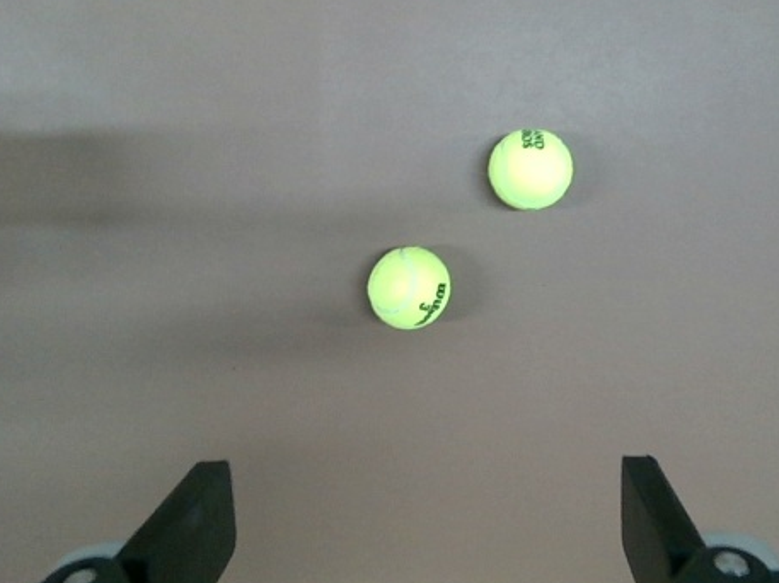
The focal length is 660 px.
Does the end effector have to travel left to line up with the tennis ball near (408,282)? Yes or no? Yes.
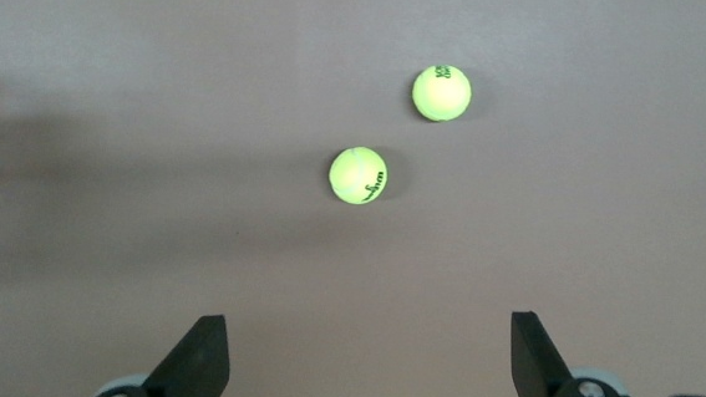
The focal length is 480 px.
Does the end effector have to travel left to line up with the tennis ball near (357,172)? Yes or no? Yes.
